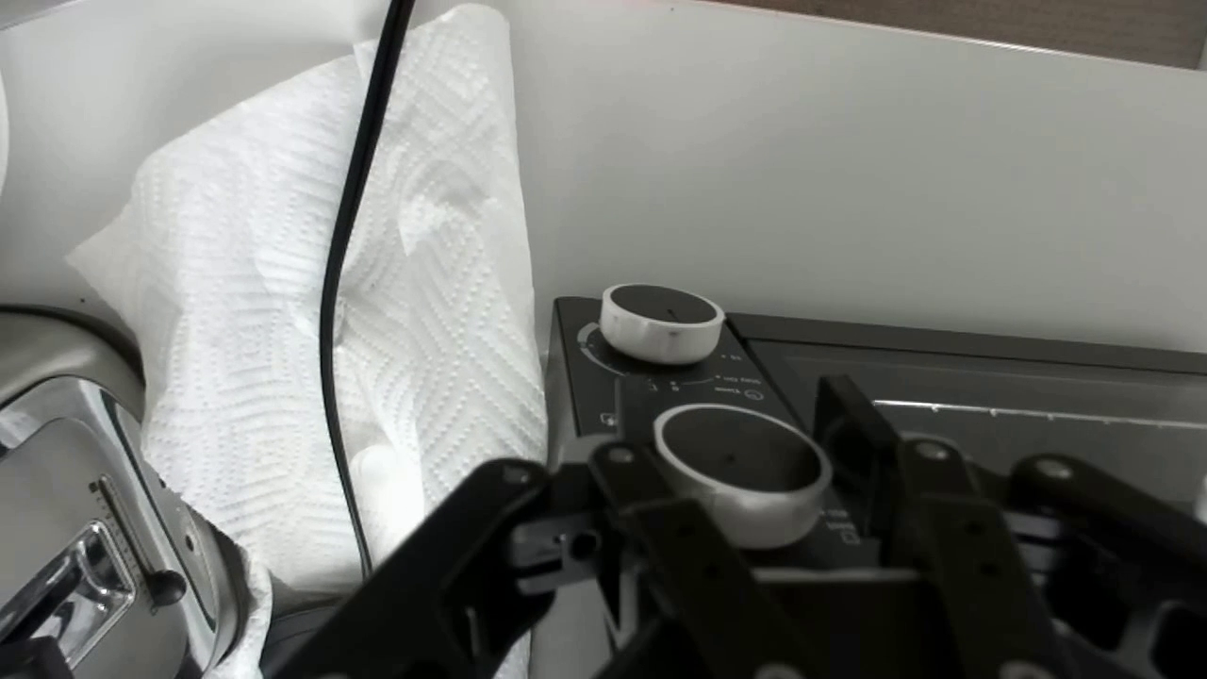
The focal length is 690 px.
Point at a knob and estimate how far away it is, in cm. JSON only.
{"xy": [660, 322], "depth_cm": 22.1}
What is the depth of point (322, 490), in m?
0.31
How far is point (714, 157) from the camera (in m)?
0.30
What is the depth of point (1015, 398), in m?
0.27
